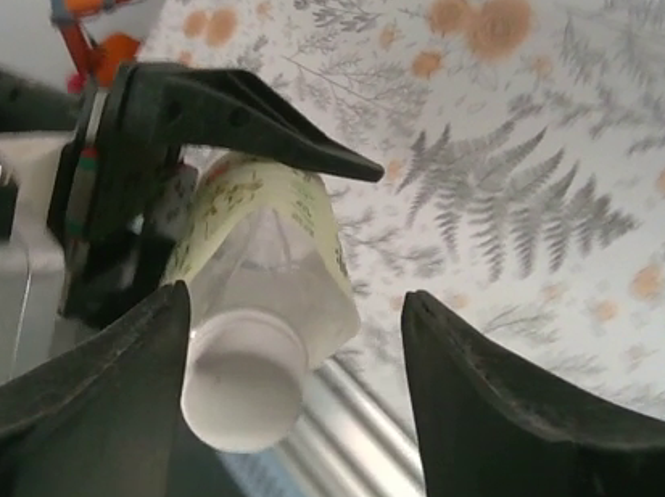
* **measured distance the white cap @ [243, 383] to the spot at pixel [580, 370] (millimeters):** 279
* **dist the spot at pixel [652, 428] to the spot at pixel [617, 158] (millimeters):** 338
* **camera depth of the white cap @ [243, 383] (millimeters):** 148
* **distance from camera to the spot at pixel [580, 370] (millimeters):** 372
